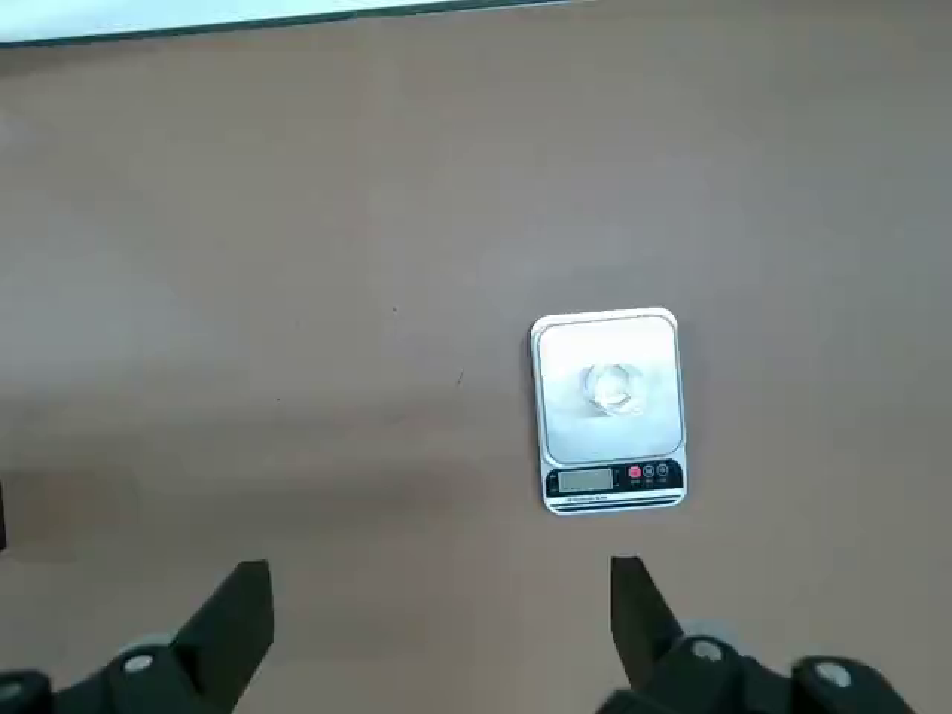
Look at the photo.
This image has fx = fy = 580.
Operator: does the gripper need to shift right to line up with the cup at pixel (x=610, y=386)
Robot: yep
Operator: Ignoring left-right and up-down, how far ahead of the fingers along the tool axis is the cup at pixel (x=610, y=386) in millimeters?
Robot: Ignoring sideways offset, the cup at pixel (x=610, y=386) is ahead of the fingertips along the tool axis by 414 mm.
